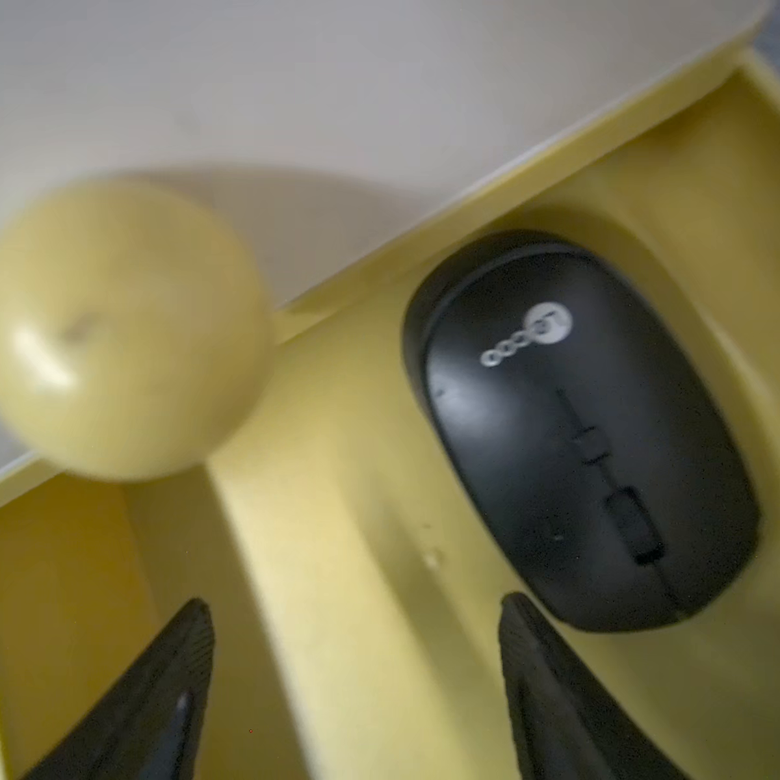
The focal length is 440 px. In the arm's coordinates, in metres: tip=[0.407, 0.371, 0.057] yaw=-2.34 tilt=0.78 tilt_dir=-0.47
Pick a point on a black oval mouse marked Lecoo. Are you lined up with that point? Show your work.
Black oval mouse marked Lecoo: at (559, 388)
Where the gripper would land if lowered vertically: (383, 596)
Gap right in the image ≈ 0.049 m
Gap up in the image ≈ 0.049 m
Image right, in the arm's axes = (cos(yaw), sin(yaw)) = (cos(-2.34), sin(-2.34)) = (-0.696, -0.718)
Image up, in the arm's axes = (-sin(yaw), cos(yaw)) = (0.718, -0.696)
Move = gap right * image right + gap up * image up = 0.049 * (-0.696, -0.718) + 0.049 * (0.718, -0.696) = (0.001, -0.069) m
Target = tip + move = (0.407, 0.371) + (0.001, -0.069) = (0.408, 0.302) m
Length of the move = sqrt(0.001^2 + (-0.069)^2) = 0.069 m
Lined up (within 0.02 m)? 0.069 >= 0.02, so no
